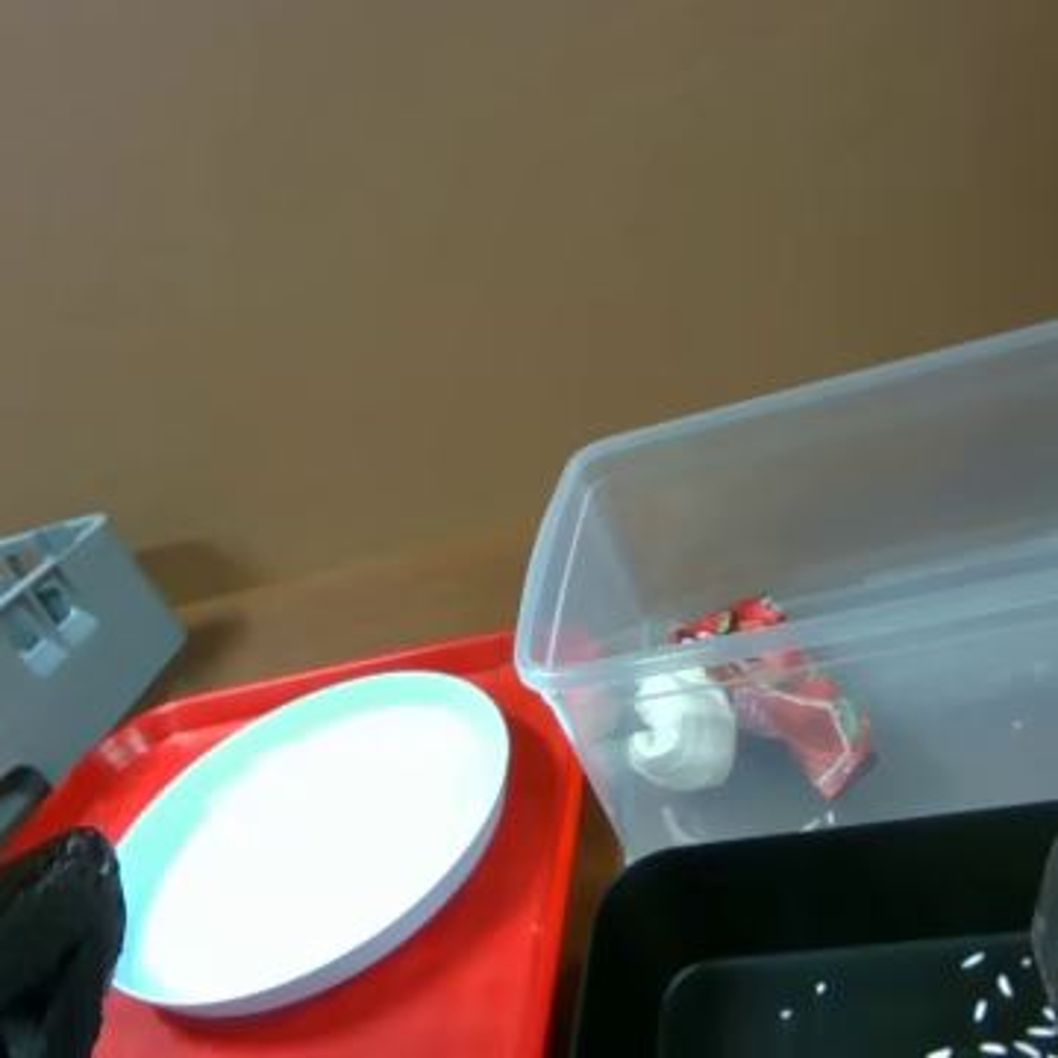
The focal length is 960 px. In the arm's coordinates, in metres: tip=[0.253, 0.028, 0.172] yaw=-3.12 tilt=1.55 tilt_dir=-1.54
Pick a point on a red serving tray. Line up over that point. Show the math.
Red serving tray: pixel (454, 997)
Spot straight below the gripper: below the image
Gap right in the image ≈ -0.103 m
Gap up in the image ≈ 0.145 m
Image right, in the arm's axes = (cos(yaw), sin(yaw)) = (cos(-3.12), sin(-3.12)) = (-1.000, -0.022)
Image up, in the arm's axes = (-sin(yaw), cos(yaw)) = (0.022, -1.000)
Move = gap right × image right + gap up × image up = -0.103 × (-1.000, -0.022) + 0.145 × (0.022, -1.000) = (0.106, -0.143) m
New position = tip + move = (0.253, 0.028) + (0.106, -0.143) = (0.359, -0.115) m
Length of the move = √(0.106² + (-0.143)²) = 0.178 m
Lined up already (within 0.02 m)? 0.178 ≥ 0.02, so no
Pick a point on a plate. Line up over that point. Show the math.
Plate: pixel (298, 853)
Spot straight below the gripper: below the image
Gap right in the image ≈ -0.186 m
Gap up in the image ≈ 0.234 m
Image right, in the arm's axes = (cos(yaw), sin(yaw)) = (cos(-3.12), sin(-3.12)) = (-1.000, -0.022)
Image up, in the arm's axes = (-sin(yaw), cos(yaw)) = (0.022, -1.000)
Move = gap right × image right + gap up × image up = -0.186 × (-1.000, -0.022) + 0.234 × (0.022, -1.000) = (0.191, -0.230) m
New position = tip + move = (0.253, 0.028) + (0.191, -0.230) = (0.444, -0.202) m
Length of the move = √(0.191² + (-0.230)²) = 0.299 m
Lined up already (within 0.02 m)? 0.299 ≥ 0.02, so no
